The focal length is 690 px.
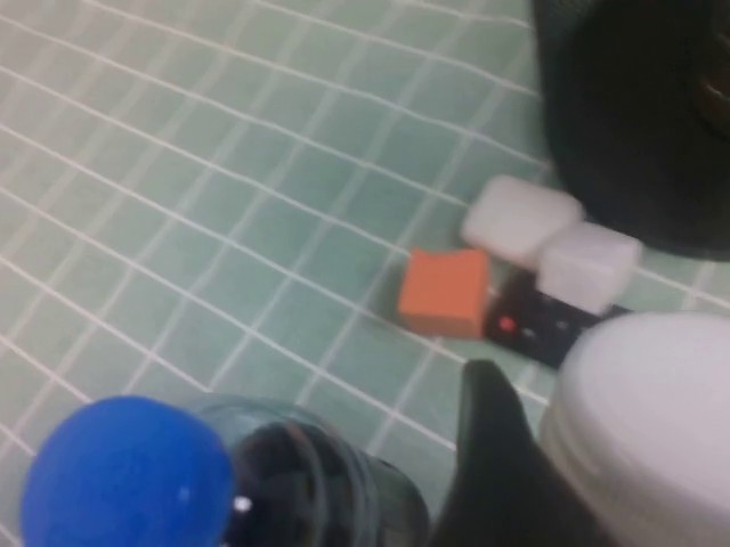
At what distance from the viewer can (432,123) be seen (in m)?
0.437

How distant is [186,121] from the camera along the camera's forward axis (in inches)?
19.69

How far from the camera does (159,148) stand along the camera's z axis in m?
0.497

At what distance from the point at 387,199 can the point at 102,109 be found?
0.831ft

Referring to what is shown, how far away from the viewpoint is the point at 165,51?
0.538m

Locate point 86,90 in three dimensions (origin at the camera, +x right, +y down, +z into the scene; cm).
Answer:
(-21.7, -15.5, 54.7)

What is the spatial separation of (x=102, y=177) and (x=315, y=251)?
18.7 centimetres

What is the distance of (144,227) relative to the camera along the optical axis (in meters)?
0.469

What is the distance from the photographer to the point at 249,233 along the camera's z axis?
0.442 meters

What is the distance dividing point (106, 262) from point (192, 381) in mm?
116

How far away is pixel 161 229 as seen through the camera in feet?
1.523

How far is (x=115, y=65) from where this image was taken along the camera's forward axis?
0.550 metres

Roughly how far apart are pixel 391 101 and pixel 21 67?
1.088 feet

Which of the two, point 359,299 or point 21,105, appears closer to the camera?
point 359,299

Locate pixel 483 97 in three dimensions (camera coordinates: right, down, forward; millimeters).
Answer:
(75, -119, 434)

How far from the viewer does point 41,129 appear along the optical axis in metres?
0.540

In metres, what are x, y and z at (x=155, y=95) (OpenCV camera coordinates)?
(-0.155, -0.145, 0.521)

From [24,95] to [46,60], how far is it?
0.037 m

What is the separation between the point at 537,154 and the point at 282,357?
189 millimetres
